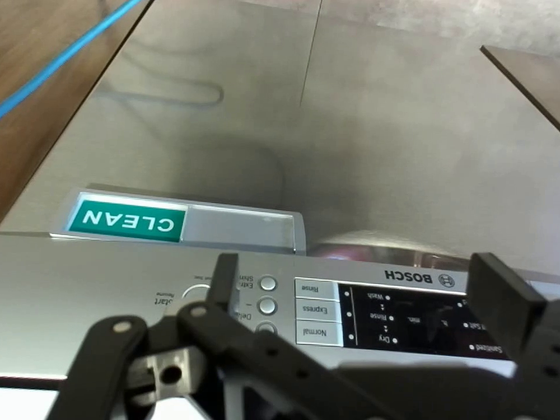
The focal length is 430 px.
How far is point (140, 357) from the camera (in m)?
0.10
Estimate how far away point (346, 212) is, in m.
0.36
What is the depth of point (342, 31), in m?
0.74
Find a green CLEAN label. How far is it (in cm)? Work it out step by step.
Position in the image: (113, 219)
Edges: (75, 215), (182, 226)
Apparent size = √((182 - 75)² + (226 - 215)²) = 108 px
Actual size ≈ 7.5 cm
Distance = focal length · actual size / apparent size = 430 · 7.5 / 108 = 29.9 cm
